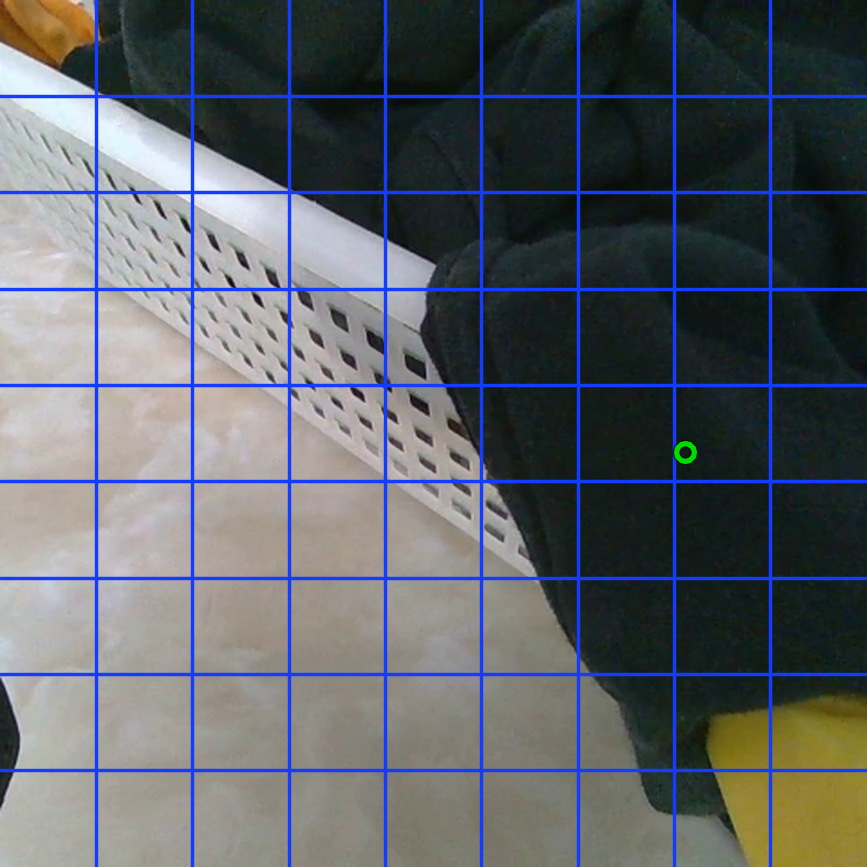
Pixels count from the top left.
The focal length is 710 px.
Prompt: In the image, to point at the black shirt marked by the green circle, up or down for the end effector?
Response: up

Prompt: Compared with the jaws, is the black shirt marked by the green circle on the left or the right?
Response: right

